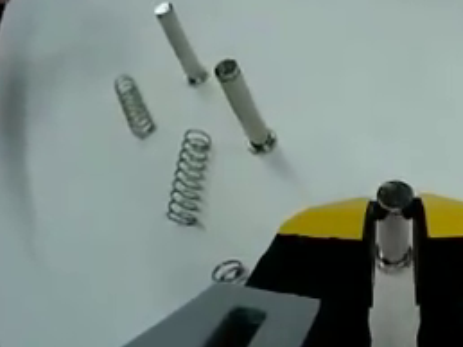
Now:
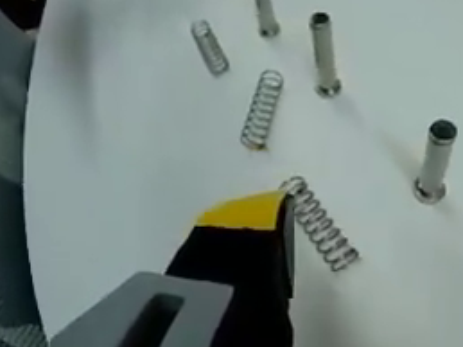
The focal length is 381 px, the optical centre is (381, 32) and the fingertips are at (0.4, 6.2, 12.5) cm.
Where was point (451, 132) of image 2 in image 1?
[402, 195]
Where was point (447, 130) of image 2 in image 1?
[398, 194]
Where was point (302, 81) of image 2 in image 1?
[234, 136]
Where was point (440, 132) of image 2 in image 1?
[389, 198]
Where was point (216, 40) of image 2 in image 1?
[140, 96]
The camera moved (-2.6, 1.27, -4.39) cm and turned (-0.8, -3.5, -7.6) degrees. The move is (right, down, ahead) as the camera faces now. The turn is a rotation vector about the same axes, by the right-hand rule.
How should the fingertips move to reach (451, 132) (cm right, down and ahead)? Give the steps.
In image 1: (402, 195)
Lens distortion: too large to triangulate
Depth ≈ 15.1 cm
Right of the camera ≈ 2.9 cm
Down from the camera ≈ 4.1 cm
Offset = (right, down, depth) - fingertips = (2.9, 4.1, 15.1) - (0.4, 6.2, 12.5) = (2.5, -2.1, 2.6) cm
Would closing now pinch that exact spot? no
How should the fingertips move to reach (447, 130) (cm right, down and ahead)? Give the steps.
In image 1: (398, 194)
Lens distortion: too large to triangulate
Depth ≈ 15.2 cm
Right of the camera ≈ 2.7 cm
Down from the camera ≈ 4.1 cm
Offset = (right, down, depth) - fingertips = (2.7, 4.1, 15.2) - (0.4, 6.2, 12.5) = (2.3, -2.1, 2.7) cm
Would closing now pinch that exact spot? no
